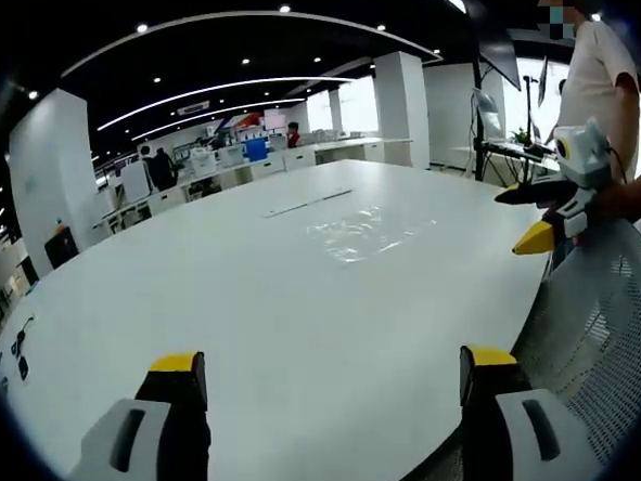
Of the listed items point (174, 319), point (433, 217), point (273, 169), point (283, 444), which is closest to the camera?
point (283, 444)

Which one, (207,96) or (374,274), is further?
(207,96)

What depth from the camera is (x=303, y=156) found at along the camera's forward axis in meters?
2.758

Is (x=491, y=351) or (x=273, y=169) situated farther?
(x=273, y=169)

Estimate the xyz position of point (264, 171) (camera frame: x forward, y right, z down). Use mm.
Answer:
(2540, -655, -796)

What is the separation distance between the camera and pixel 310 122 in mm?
6694

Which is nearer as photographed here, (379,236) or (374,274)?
(374,274)

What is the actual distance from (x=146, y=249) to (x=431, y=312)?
0.738m

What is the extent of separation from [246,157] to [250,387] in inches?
108.94

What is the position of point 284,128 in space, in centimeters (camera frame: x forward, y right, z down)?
(505.0, -88.1, -269.4)

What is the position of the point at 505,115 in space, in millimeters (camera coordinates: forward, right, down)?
(2856, 3506, -2485)

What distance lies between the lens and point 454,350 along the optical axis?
0.604ft

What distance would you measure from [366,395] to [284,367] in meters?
0.085

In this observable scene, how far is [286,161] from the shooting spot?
265.5 cm

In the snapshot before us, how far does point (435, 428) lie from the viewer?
0.119 m

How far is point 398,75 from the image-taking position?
11.899 ft

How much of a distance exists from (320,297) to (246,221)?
399 mm

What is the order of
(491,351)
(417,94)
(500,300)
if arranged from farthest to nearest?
(417,94), (500,300), (491,351)

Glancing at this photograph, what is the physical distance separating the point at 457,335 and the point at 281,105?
780.6 centimetres

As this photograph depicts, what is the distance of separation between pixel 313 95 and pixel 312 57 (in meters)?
2.213

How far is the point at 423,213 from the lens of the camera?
510 millimetres

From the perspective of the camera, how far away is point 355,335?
231 millimetres

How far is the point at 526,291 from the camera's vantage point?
0.726 ft
